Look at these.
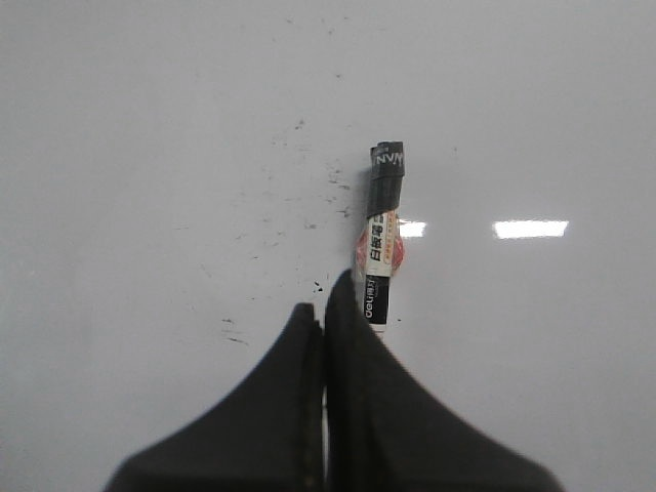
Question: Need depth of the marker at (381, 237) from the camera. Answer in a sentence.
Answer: Along the camera's viewing axis, the marker at (381, 237) is 30.7 cm out.

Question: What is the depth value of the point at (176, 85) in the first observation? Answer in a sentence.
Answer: The point at (176, 85) in the first observation has a depth from the camera of 34.6 cm.

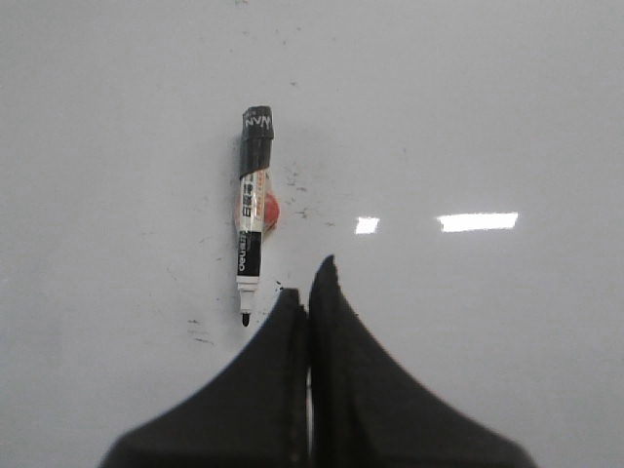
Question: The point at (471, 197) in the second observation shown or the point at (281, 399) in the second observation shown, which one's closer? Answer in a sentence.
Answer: The nearer to the camera, of the point at (281, 399) in the second observation shown and the point at (471, 197) in the second observation shown, is the point at (281, 399) in the second observation shown.

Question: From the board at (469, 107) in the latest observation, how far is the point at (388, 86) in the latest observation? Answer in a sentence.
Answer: A straight line from the board at (469, 107) in the latest observation to the point at (388, 86) in the latest observation would be 5.8 cm long.

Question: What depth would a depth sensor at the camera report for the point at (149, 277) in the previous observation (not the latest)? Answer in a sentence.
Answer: The camera sees the point at (149, 277) in the previous observation (not the latest) at a depth of 33.4 cm.

